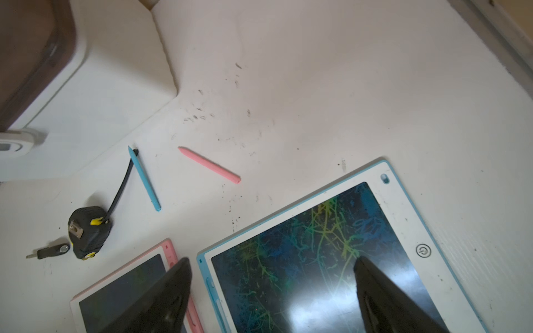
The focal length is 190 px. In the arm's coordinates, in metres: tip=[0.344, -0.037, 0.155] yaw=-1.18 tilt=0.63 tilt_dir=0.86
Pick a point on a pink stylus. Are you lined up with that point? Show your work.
Pink stylus: pixel (213, 167)
Where the gripper would land if lowered vertically: (305, 219)
Error right in the picture ≈ -0.130 m
Error up in the picture ≈ 0.061 m
Picture right, in the arm's axes = (cos(yaw), sin(yaw)) = (cos(-1.18), sin(-1.18)) = (0.381, -0.925)
Picture up, in the arm's axes = (-sin(yaw), cos(yaw)) = (0.925, 0.381)
Move = error right * picture right + error up * picture up = -0.130 * (0.381, -0.925) + 0.061 * (0.925, 0.381) = (0.007, 0.143) m
Goal = tip + move = (0.344, -0.037) + (0.007, 0.143) = (0.351, 0.106) m
Length of the move = sqrt(0.007^2 + 0.143^2) = 0.143 m
Lined up (within 0.02 m)? 0.143 >= 0.02, so no
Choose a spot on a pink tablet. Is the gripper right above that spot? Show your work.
Pink tablet: pixel (100, 303)
Where the gripper would land if lowered vertically: (305, 219)
Error right in the picture ≈ -0.366 m
Error up in the picture ≈ -0.163 m
Picture right, in the arm's axes = (cos(yaw), sin(yaw)) = (cos(-1.18), sin(-1.18)) = (0.381, -0.925)
Picture up, in the arm's axes = (-sin(yaw), cos(yaw)) = (0.925, 0.381)
Move = error right * picture right + error up * picture up = -0.366 * (0.381, -0.925) + (-0.163) * (0.925, 0.381) = (-0.290, 0.276) m
Goal = tip + move = (0.344, -0.037) + (-0.290, 0.276) = (0.054, 0.239) m
Length of the move = sqrt((-0.290)^2 + 0.276^2) = 0.400 m
Lined up (within 0.02 m)? 0.400 >= 0.02, so no
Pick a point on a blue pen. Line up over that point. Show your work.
Blue pen: pixel (132, 154)
Where the gripper would land if lowered vertically: (305, 219)
Error right in the picture ≈ -0.289 m
Error up in the picture ≈ 0.083 m
Picture right, in the arm's axes = (cos(yaw), sin(yaw)) = (cos(-1.18), sin(-1.18)) = (0.381, -0.925)
Picture up, in the arm's axes = (-sin(yaw), cos(yaw)) = (0.925, 0.381)
Move = error right * picture right + error up * picture up = -0.289 * (0.381, -0.925) + 0.083 * (0.925, 0.381) = (-0.033, 0.299) m
Goal = tip + move = (0.344, -0.037) + (-0.033, 0.299) = (0.311, 0.262) m
Length of the move = sqrt((-0.033)^2 + 0.299^2) = 0.301 m
Lined up already (within 0.02 m)? 0.301 >= 0.02, so no
